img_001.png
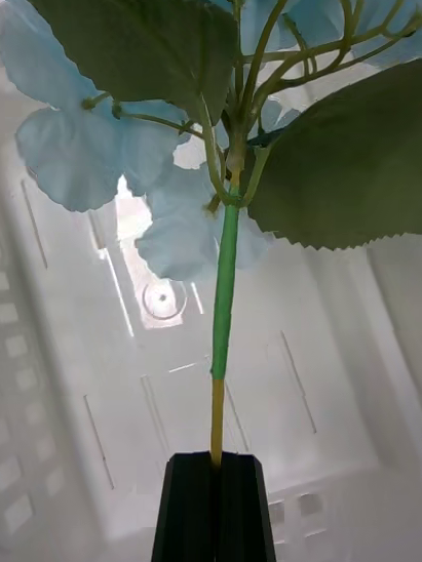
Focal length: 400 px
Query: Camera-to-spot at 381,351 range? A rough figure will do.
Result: roughly 296 millimetres
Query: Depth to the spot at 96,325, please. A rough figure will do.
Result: roughly 321 millimetres
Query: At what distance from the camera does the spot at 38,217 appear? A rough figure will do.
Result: roughly 330 millimetres
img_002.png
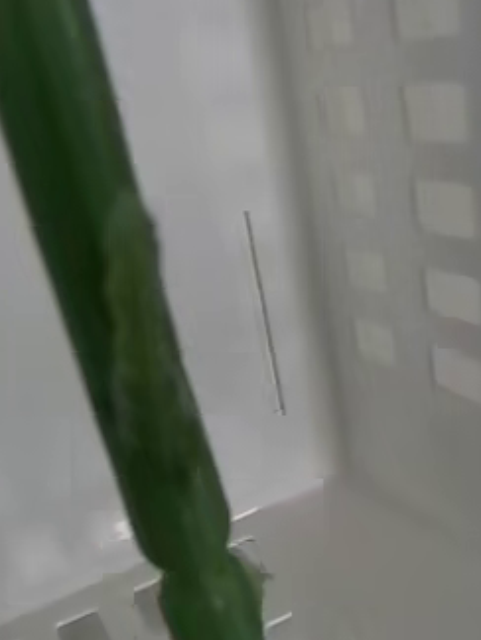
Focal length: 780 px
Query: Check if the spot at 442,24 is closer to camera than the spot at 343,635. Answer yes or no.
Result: yes
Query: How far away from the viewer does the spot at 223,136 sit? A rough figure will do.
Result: roughly 239 millimetres
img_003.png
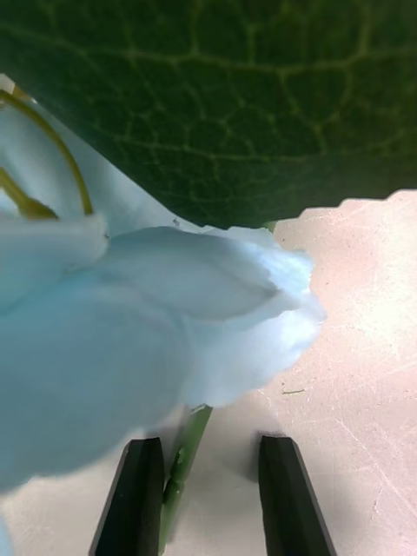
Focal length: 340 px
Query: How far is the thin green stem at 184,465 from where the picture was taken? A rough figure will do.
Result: roughly 99 millimetres
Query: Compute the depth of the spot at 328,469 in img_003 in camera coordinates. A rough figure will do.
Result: roughly 96 millimetres
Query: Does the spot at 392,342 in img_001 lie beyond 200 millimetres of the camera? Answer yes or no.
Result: yes
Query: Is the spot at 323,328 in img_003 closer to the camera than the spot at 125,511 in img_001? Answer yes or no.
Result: yes
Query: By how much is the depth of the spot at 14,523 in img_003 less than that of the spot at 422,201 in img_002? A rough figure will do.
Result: 102 millimetres
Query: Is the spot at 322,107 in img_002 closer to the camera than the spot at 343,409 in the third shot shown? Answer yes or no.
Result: no
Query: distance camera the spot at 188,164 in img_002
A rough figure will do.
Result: roughly 237 millimetres
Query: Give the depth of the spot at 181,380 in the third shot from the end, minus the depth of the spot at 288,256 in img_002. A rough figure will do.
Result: 54 millimetres
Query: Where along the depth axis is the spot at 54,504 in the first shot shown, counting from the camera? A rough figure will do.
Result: roughly 292 millimetres
